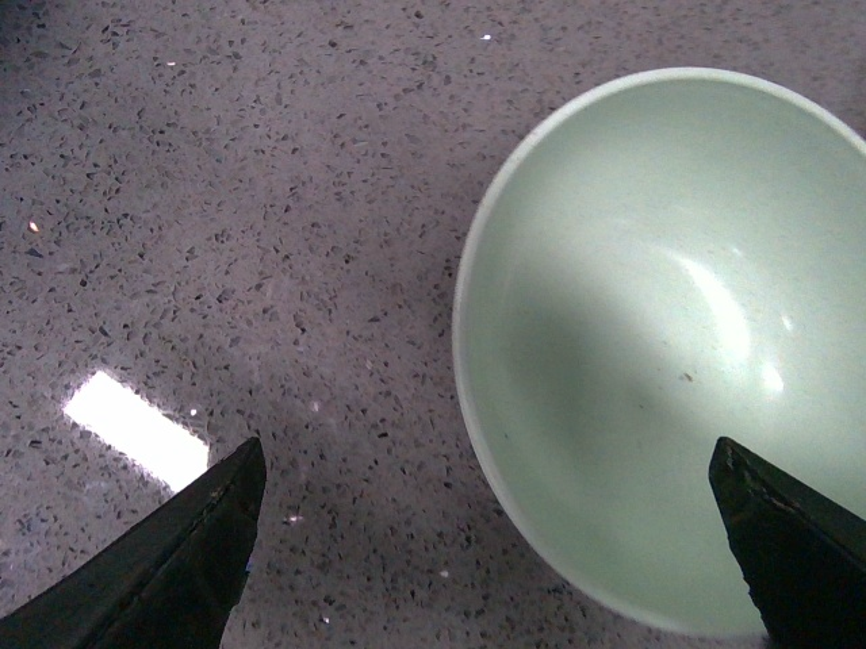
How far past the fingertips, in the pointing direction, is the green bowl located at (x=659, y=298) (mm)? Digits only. 81
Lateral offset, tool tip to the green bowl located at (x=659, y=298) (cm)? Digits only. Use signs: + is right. 6.5
